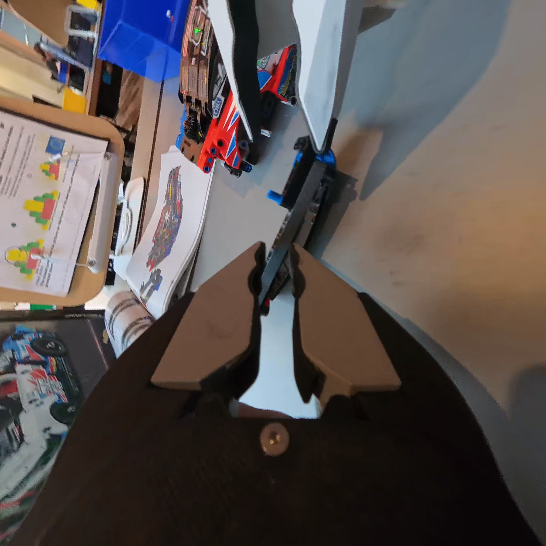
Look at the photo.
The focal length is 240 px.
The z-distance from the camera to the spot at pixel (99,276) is 17.3in.
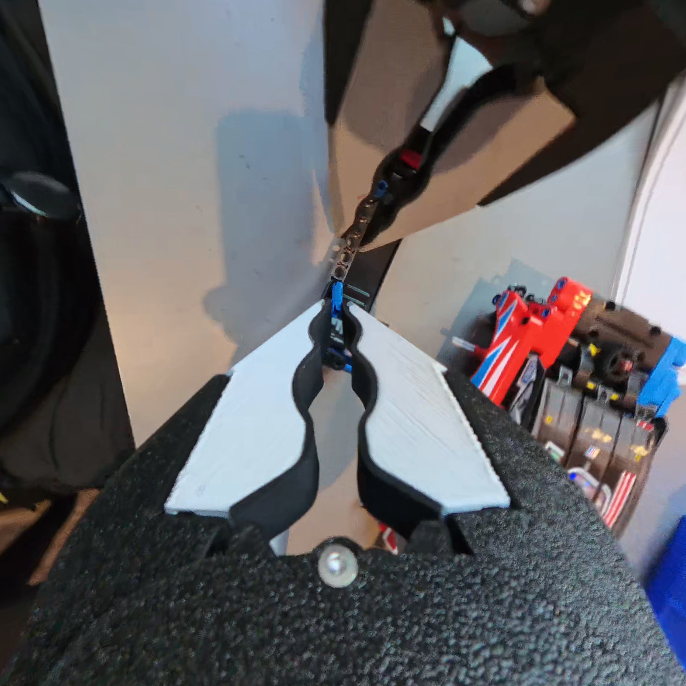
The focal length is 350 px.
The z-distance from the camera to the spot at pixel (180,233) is 7.4in.
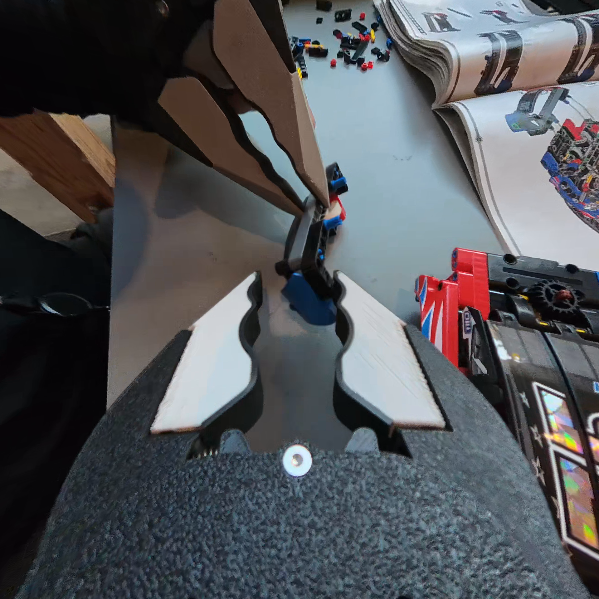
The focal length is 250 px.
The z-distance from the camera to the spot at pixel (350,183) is 9.3in.
